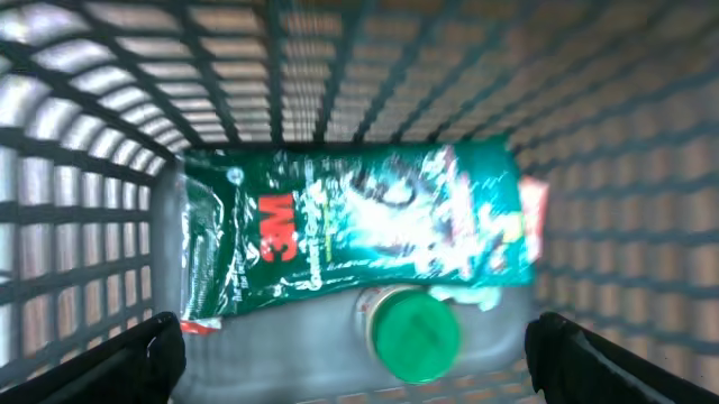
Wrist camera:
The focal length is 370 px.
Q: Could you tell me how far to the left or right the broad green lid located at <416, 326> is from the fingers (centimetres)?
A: 4.1 cm to the right to line up with the broad green lid located at <416, 326>.
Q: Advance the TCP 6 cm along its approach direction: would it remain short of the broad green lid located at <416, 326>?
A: yes
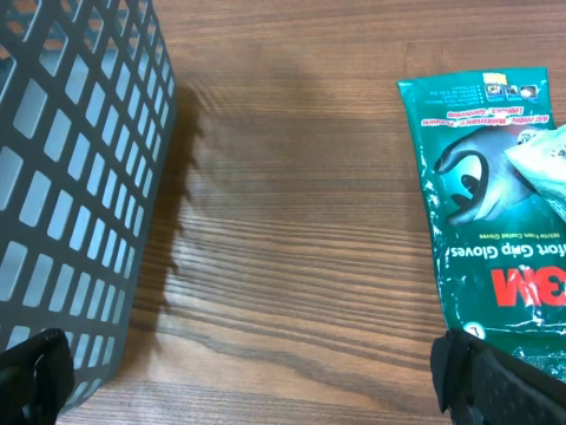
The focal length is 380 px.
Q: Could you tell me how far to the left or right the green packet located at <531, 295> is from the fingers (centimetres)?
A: 21.7 cm to the right to line up with the green packet located at <531, 295>.
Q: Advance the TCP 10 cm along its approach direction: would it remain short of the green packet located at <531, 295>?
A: yes
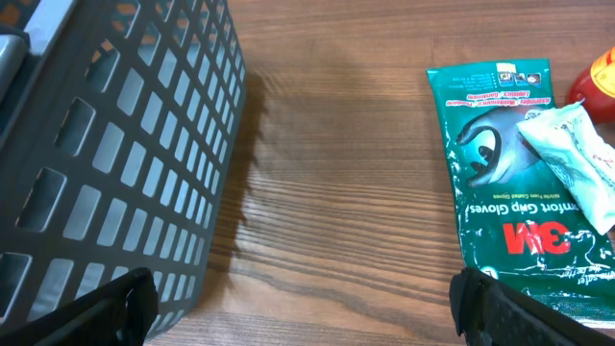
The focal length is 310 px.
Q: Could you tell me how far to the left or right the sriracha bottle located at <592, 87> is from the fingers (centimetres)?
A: 29.7 cm to the right to line up with the sriracha bottle located at <592, 87>.
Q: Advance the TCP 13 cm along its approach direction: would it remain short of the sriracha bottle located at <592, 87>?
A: yes
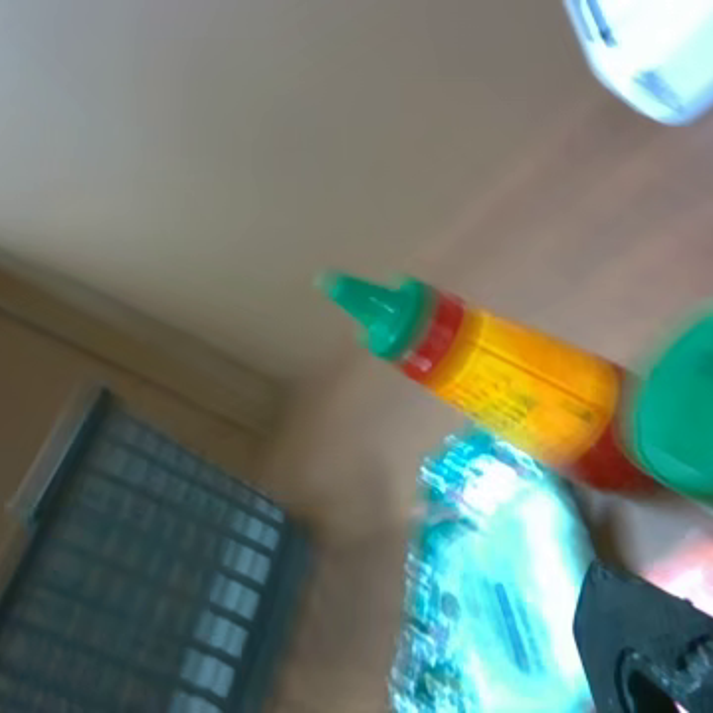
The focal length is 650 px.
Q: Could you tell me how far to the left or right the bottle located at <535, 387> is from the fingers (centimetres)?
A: 11.8 cm to the right to line up with the bottle located at <535, 387>.
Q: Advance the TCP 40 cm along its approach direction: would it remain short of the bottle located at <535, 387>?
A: no
